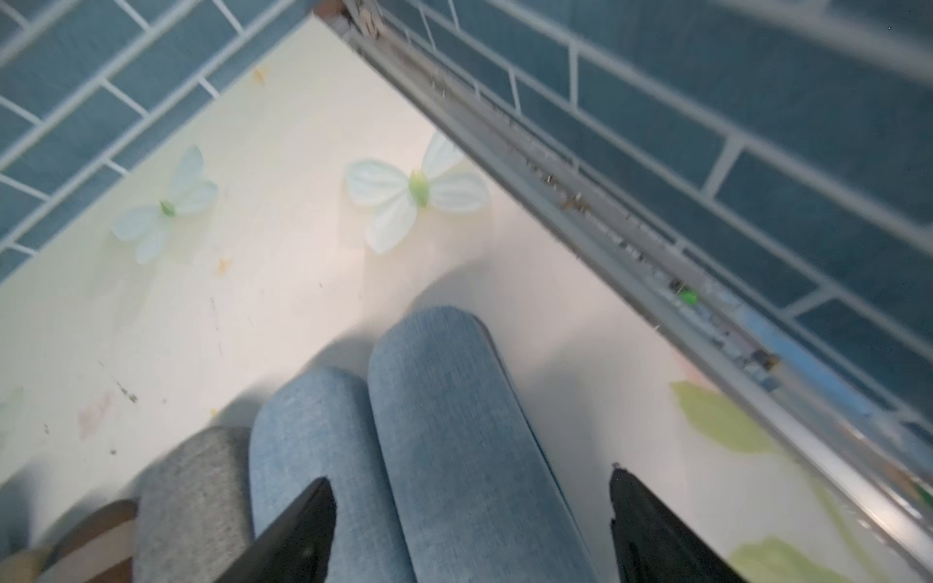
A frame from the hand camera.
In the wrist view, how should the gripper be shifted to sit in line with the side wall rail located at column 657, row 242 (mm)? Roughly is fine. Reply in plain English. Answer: 130 millimeters to the right and 19 millimeters up in the gripper's own frame.
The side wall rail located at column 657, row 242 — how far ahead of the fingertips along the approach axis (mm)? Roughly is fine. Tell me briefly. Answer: About 158 millimeters.
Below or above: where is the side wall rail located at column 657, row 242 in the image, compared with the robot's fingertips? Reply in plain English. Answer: In the image, the side wall rail located at column 657, row 242 is above the robot's fingertips.
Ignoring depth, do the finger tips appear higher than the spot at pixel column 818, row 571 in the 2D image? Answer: Yes.
